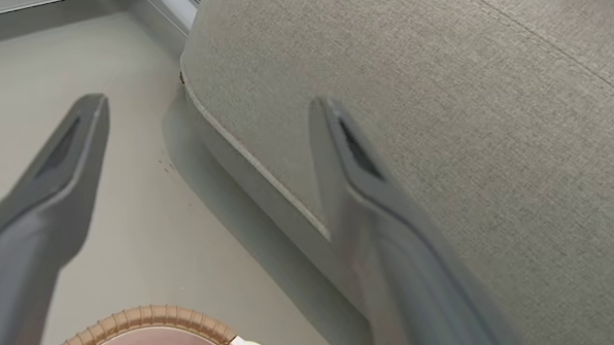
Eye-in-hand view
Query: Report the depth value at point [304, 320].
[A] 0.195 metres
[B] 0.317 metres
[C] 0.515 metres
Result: C
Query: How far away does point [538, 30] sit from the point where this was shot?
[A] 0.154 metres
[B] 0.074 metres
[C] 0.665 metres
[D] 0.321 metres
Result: D
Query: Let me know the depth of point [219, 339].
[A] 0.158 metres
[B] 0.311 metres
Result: B
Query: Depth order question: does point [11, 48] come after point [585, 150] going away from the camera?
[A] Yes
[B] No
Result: A
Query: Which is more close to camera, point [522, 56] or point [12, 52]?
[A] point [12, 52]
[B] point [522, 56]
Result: B
